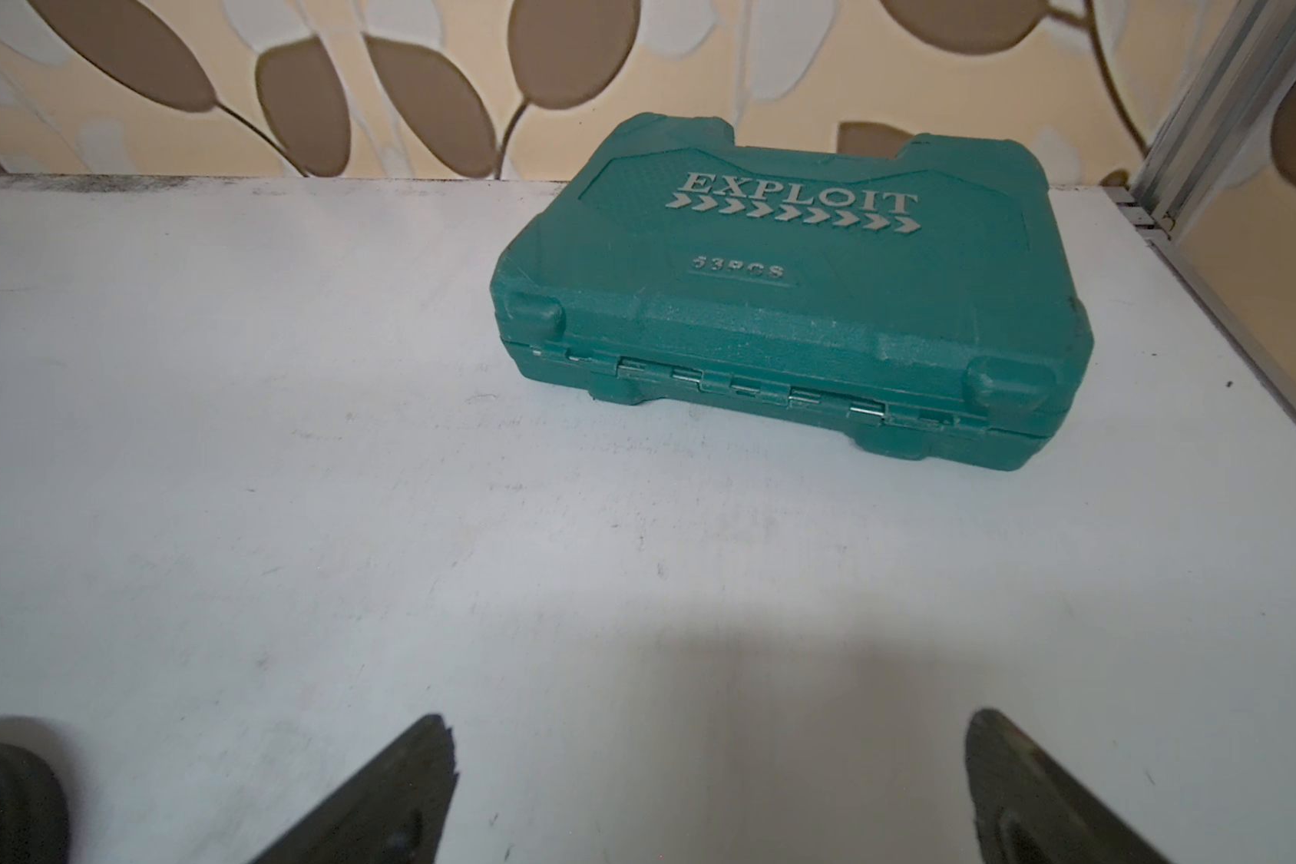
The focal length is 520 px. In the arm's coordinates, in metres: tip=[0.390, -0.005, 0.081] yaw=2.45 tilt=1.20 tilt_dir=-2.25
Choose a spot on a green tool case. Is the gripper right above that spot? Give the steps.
Green tool case: at (790, 295)
Going straight down, the gripper lands at: (709, 817)
Offset right in the image ≈ 0.033 m
Offset up in the image ≈ 0.153 m
Image right, in the arm's axes = (cos(yaw), sin(yaw)) = (cos(2.45), sin(2.45)) = (-0.770, 0.638)
Image up, in the arm's axes = (-sin(yaw), cos(yaw)) = (-0.638, -0.770)
Move = offset right · image right + offset up · image up = 0.033 · (-0.770, 0.638) + 0.153 · (-0.638, -0.770) = (-0.123, -0.097) m
New position = tip + move = (0.390, -0.005) + (-0.123, -0.097) = (0.267, -0.102) m
Length of the move = √((-0.123)² + (-0.097)²) = 0.157 m
Lined up (within 0.02 m)? 0.157 ≥ 0.02, so no
